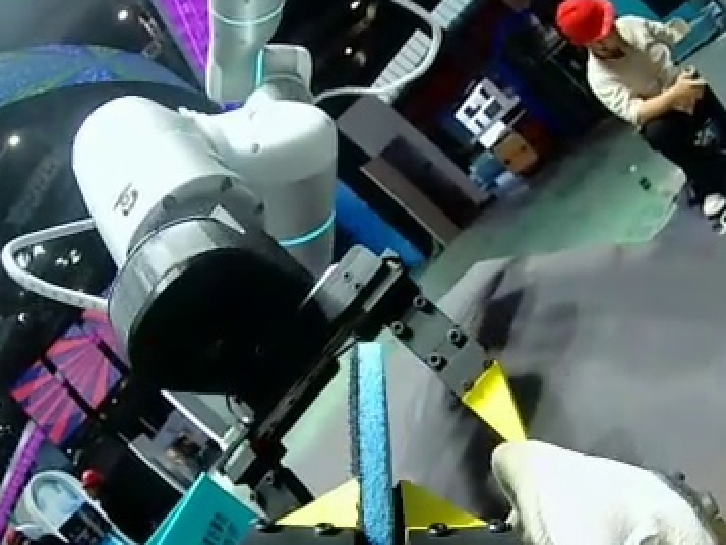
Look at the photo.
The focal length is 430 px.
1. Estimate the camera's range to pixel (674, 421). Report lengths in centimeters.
approximately 17.5 cm
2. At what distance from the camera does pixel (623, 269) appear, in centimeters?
approximately 34.6 cm
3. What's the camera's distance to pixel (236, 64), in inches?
approximately 19.7 in
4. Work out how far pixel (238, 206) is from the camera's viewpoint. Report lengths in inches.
approximately 9.6 in
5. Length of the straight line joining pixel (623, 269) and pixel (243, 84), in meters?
approximately 0.519 m
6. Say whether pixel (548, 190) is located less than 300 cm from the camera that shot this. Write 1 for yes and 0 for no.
0
